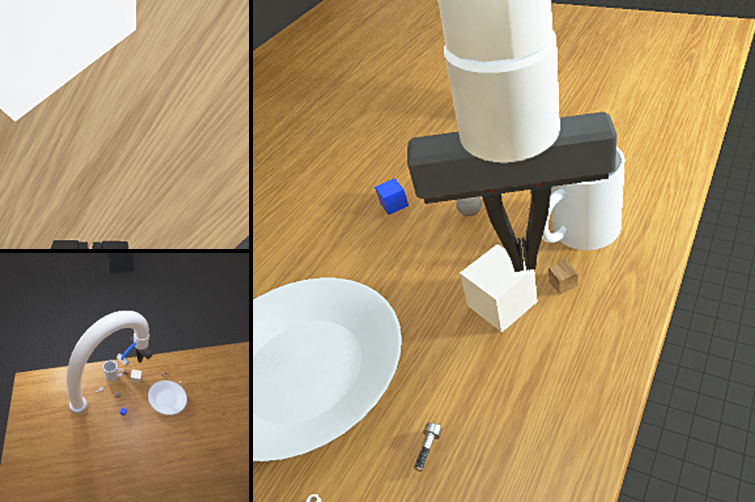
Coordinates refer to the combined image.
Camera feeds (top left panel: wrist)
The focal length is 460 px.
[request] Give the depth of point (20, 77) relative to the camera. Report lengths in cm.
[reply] 14.4 centimetres
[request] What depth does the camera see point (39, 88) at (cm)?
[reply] 14.6 centimetres
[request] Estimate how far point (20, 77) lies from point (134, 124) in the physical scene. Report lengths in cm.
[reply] 8.1 centimetres
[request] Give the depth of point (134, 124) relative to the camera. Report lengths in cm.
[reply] 21.4 centimetres
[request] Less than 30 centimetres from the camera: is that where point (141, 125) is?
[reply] yes
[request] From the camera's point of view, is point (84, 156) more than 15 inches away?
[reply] no
